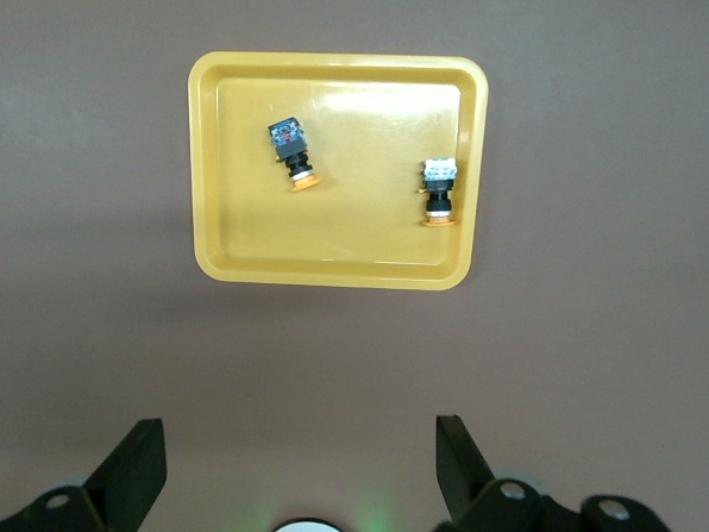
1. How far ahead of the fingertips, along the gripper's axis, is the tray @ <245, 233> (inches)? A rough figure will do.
17
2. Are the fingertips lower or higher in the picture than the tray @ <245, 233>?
lower
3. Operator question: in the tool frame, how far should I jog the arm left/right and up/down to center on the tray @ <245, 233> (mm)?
left by 93, then up by 41
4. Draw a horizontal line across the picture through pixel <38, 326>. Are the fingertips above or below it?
below
